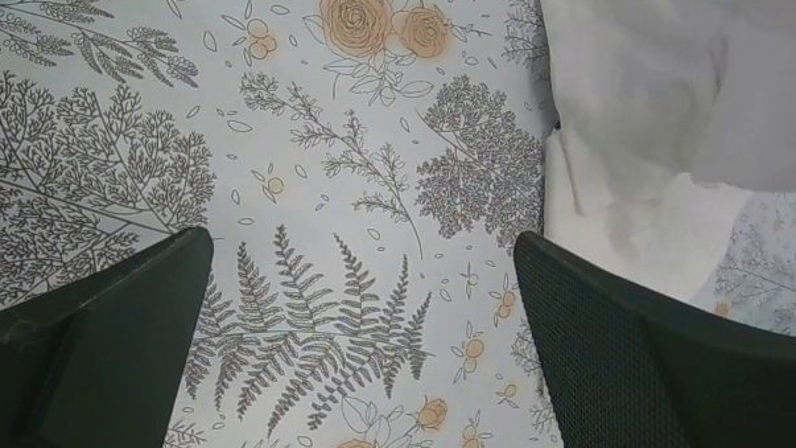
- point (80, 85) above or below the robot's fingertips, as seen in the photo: above
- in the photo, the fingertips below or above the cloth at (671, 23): below
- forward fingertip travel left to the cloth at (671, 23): 6.4 inches
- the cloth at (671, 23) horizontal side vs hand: right
